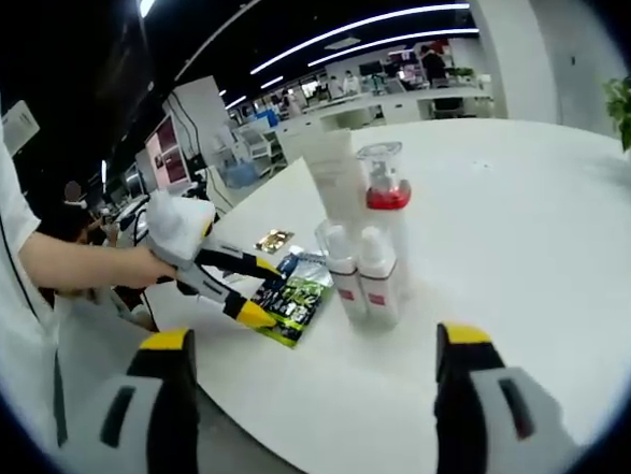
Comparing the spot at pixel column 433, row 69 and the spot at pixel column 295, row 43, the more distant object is the spot at pixel column 295, row 43.
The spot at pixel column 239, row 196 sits 3.25 m from the camera.
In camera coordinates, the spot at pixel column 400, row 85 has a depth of 2.66 m.
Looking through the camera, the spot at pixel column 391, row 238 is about 0.18 m away.
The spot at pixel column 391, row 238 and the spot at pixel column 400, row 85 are 3.57 m apart.
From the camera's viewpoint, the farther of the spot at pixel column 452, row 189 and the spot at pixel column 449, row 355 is the spot at pixel column 452, row 189.
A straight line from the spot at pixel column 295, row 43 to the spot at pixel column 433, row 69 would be 2.91 m long.
